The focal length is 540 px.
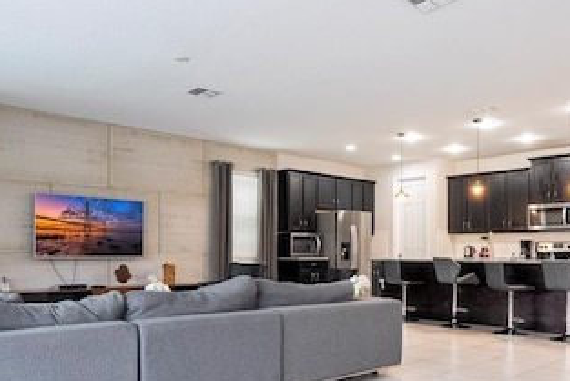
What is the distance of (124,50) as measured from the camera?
495 cm

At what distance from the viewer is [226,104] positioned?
6649 mm

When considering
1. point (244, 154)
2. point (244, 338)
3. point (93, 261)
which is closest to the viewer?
point (244, 338)

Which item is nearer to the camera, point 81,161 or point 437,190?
point 81,161

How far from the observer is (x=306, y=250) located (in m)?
9.49

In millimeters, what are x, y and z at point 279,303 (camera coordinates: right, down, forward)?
(-34, 811, 3786)

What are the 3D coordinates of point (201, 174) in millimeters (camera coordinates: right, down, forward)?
(-1288, -220, 8630)

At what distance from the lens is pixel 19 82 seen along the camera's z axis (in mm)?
5938

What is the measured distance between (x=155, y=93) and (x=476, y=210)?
607 cm

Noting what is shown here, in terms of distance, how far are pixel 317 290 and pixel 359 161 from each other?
6.71 m

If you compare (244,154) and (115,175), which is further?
(244,154)

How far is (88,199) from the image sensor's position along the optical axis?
731cm

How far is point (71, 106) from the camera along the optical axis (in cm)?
689

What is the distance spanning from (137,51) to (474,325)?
534cm

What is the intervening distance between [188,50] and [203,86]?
1.05 metres

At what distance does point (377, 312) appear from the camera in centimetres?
422

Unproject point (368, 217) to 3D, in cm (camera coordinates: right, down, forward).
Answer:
(161, 55, 1024)

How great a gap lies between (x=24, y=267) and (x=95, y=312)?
4350 millimetres

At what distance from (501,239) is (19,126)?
7727mm

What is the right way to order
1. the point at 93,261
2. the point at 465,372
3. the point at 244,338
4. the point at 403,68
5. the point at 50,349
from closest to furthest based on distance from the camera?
the point at 50,349
the point at 244,338
the point at 465,372
the point at 403,68
the point at 93,261

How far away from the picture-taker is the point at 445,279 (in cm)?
699

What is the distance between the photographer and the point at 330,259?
9565 mm

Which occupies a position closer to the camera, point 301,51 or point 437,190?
point 301,51
